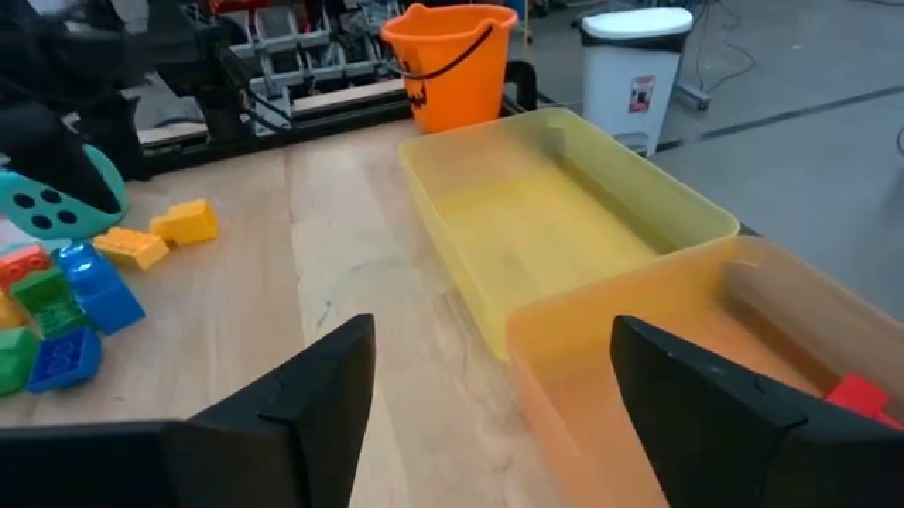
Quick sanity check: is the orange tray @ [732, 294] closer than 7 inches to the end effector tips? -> no
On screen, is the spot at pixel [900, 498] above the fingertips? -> no
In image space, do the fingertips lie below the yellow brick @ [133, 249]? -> yes
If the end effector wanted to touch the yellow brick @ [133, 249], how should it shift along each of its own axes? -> left by 12.2 inches; down by 3.4 inches; forward by 11.8 inches
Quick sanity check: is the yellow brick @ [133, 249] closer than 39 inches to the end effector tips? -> yes
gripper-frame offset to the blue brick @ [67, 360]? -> left by 11.2 inches; down by 4.9 inches; forward by 6.9 inches
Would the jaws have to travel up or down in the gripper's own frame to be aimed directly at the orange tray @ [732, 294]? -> down
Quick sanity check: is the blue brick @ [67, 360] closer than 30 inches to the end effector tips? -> yes
